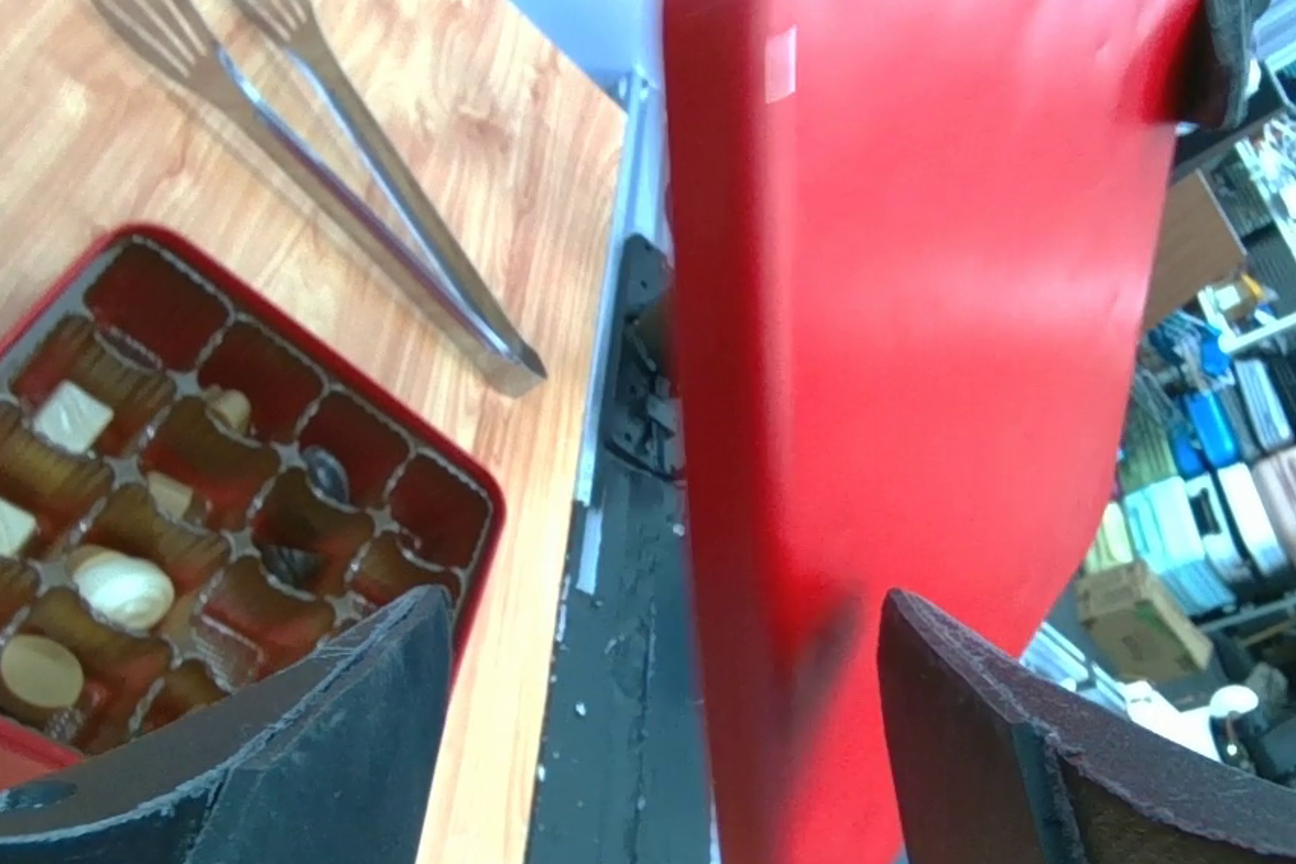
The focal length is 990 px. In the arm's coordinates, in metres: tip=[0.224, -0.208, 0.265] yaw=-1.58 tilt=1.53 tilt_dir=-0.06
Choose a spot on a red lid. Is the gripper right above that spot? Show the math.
Red lid: at (921, 131)
Spot straight below the gripper: (663, 620)
Error right in the picture ≈ -0.016 m, ignoring height (the point only appears right of the landing spot because of the viewpoint)
Error up in the picture ≈ 0.041 m
Picture right, in the arm's axes = (cos(yaw), sin(yaw)) = (cos(-1.58), sin(-1.58)) = (-0.009, -1.000)
Picture up, in the arm's axes = (-sin(yaw), cos(yaw)) = (1.000, -0.009)
Move = error right * picture right + error up * picture up = -0.016 * (-0.009, -1.000) + 0.041 * (1.000, -0.009) = (0.041, 0.016) m
Target = tip + move = (0.224, -0.208) + (0.041, 0.016) = (0.265, -0.192) m
Distance to move = sqrt(0.041^2 + 0.016^2) = 0.044 m
Lined up (within 0.02 m)? 0.044 >= 0.02, so no
